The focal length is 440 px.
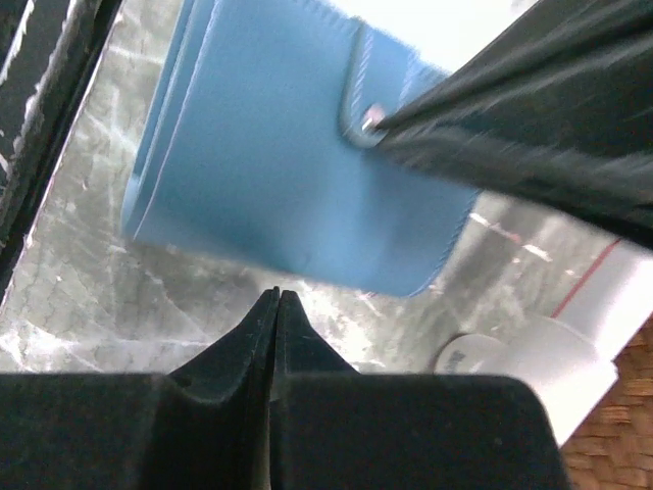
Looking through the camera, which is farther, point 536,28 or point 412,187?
point 412,187

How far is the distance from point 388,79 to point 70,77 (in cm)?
8.5

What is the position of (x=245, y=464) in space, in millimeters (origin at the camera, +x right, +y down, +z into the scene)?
(-11, 29, 58)

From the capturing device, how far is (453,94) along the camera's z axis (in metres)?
0.09

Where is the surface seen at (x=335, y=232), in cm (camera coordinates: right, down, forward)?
(0.2, -0.4, 13.0)

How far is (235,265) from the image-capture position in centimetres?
15.2

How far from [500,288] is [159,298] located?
15.9 centimetres

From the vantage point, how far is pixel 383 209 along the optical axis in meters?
0.14

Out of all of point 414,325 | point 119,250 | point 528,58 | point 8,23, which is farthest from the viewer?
point 414,325

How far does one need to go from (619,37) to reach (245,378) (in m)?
0.07

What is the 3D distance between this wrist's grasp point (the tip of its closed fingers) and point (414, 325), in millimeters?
79

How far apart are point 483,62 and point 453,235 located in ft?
0.25

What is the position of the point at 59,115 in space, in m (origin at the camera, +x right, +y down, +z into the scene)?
(-0.072, -0.035, 0.114)

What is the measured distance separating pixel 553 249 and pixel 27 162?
22.8cm

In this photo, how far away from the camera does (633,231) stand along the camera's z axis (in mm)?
94

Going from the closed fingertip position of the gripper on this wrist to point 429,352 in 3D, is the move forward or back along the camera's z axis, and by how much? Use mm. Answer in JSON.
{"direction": "forward", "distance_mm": 64}

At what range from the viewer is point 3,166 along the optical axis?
4.38 inches

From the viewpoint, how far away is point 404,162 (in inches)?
4.36

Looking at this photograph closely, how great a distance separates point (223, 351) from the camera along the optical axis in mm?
88

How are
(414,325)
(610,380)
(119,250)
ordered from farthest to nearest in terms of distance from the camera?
(414,325) → (610,380) → (119,250)

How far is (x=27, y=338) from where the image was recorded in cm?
12.8

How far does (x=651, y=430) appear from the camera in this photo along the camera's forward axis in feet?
0.66

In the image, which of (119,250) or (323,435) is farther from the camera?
(119,250)

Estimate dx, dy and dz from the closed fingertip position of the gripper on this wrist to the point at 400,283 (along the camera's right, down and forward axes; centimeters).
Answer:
(4.1, -0.5, 0.2)

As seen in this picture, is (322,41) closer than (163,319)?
Yes

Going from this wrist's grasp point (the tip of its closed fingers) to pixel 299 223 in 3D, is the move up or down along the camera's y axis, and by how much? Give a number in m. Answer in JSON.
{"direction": "up", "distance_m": 0.024}

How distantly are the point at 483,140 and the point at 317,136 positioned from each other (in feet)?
0.16
